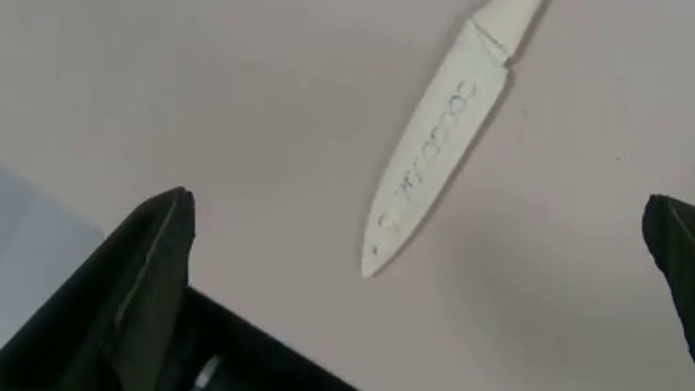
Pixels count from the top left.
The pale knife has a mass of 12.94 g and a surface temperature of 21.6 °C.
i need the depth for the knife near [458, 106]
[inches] 9.7 inches
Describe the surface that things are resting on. It is a plain, flat, light pinkish-grey surface.
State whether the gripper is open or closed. Open
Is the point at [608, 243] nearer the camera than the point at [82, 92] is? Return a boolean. true
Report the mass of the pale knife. The pale knife has a mass of 12.94 g.
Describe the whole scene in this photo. A pale, whitish knife with a row of faint markings along its blade lies on a plain, light pinkish-grey surface, with its tip pointing down and to the left. Dark gripper fingers show at the left and right edges, and a black object runs along the lower left.
